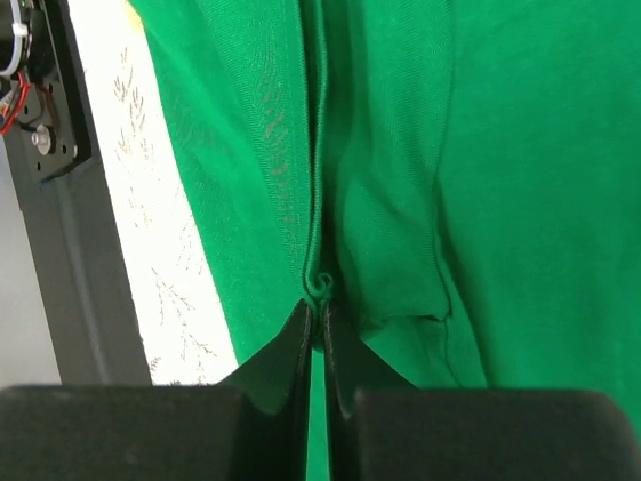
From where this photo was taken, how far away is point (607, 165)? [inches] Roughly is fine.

5 in

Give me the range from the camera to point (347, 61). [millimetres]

149 mm

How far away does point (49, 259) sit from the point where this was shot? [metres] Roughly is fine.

0.33 m

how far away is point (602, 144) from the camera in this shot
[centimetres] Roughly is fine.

12 cm

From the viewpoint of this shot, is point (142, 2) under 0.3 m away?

Yes

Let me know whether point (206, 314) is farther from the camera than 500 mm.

No

